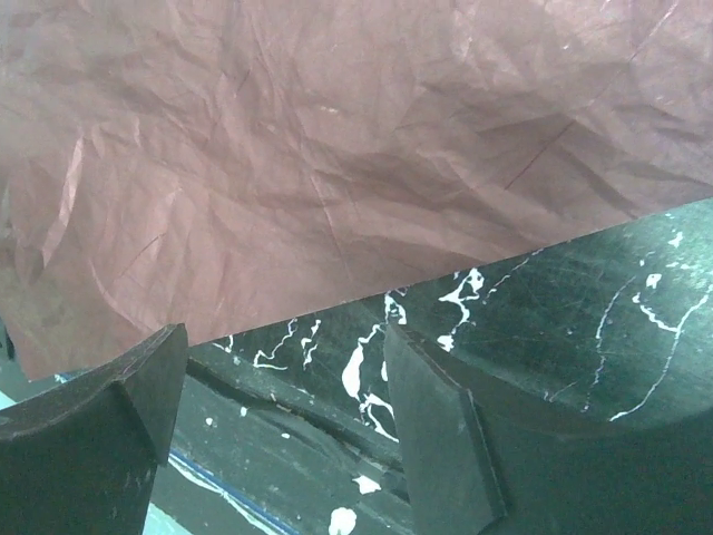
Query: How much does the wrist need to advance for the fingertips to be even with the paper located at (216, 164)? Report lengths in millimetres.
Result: Roughly 92 millimetres
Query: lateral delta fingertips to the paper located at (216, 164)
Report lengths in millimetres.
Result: 24 millimetres to the left
